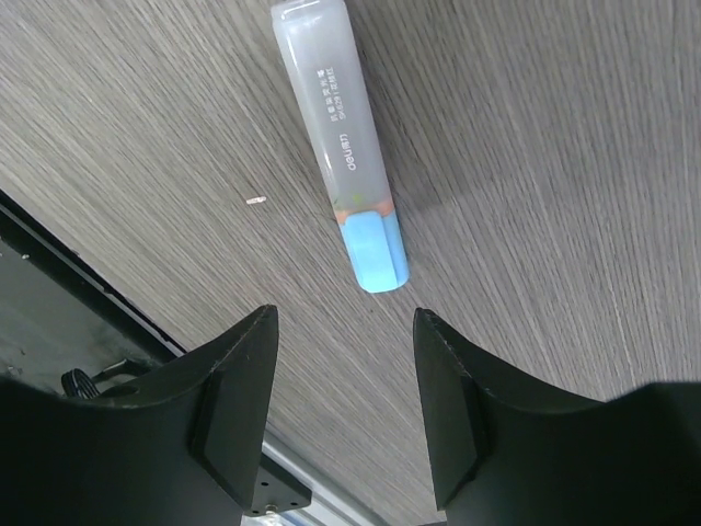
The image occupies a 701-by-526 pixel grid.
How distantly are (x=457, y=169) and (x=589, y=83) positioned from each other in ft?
0.17

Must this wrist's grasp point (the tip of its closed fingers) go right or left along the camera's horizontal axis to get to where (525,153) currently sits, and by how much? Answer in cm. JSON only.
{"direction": "right", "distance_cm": 6.9}

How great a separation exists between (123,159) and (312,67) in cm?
9.1

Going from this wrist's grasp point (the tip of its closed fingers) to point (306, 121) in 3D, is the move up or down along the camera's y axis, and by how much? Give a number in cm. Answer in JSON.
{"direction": "up", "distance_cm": 6.7}

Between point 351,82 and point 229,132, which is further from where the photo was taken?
point 229,132

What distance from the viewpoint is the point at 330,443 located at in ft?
1.01

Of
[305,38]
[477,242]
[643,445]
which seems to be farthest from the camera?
[477,242]

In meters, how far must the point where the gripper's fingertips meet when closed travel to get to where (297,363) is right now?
0.11

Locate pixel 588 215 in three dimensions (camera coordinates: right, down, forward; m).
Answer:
(0.100, -0.020, 0.179)

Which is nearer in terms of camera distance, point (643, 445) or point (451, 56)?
point (643, 445)

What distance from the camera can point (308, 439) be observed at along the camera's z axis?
306mm

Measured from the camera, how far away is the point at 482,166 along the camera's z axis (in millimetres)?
167

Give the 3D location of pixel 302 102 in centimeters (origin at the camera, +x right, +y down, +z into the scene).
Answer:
(-1.6, -5.3, 14.3)

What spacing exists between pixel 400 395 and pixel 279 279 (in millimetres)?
114

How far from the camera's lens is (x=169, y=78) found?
151 millimetres

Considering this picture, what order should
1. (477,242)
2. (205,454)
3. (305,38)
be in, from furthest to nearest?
1. (477,242)
2. (305,38)
3. (205,454)

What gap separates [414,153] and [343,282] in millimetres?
73

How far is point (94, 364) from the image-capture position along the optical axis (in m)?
0.26

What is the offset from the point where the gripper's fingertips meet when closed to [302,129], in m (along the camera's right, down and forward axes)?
(-0.016, -0.068, 0.012)

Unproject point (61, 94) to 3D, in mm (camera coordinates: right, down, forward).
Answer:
(-107, -62, 157)

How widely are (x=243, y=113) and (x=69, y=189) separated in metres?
0.09

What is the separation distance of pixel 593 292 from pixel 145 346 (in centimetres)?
24.3

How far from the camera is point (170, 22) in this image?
0.14 m

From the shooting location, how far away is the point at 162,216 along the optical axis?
7.43 inches

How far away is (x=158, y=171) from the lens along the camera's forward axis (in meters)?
0.17

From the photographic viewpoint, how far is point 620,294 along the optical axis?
0.678 ft

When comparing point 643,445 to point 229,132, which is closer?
point 643,445
